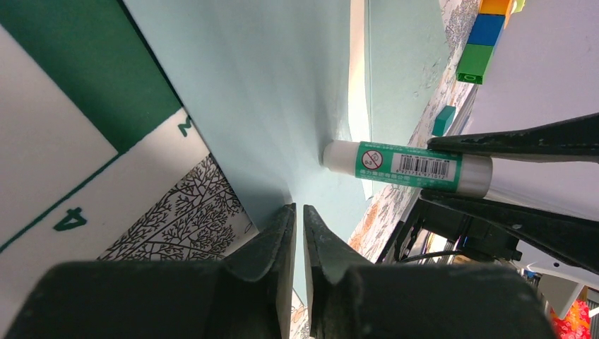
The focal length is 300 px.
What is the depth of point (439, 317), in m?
0.030
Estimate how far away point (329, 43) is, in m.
0.131
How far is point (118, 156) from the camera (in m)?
0.074
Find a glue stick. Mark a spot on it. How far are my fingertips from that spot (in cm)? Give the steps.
Where the fingertips would meet: at (296, 211), depth ≈ 14.9 cm
Glue stick: at (408, 166), depth ≈ 14.1 cm
Ahead = object depth - fingertip depth = 14.1 - 14.9 = -0.8 cm
Right of the fingertips ≈ 5.2 cm
Down from the fingertips ≈ -2.2 cm
Distance = √(ahead² + right² + down²) = √((-0.8)² + 5.2² + (-2.2)²) = 5.7 cm
